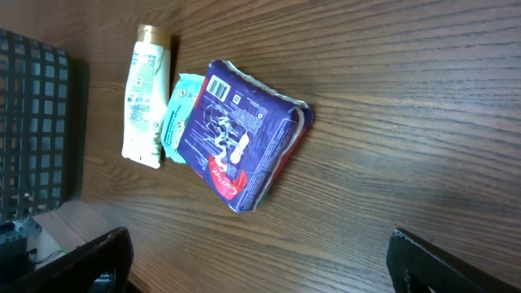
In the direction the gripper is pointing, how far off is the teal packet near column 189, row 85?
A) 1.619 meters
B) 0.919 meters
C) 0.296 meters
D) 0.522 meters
C
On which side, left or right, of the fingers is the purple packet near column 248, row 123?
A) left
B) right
A
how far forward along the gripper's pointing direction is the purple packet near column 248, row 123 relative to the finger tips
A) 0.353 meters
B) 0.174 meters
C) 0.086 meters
B
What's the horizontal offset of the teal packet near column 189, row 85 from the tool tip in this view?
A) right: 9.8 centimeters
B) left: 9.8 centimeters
B
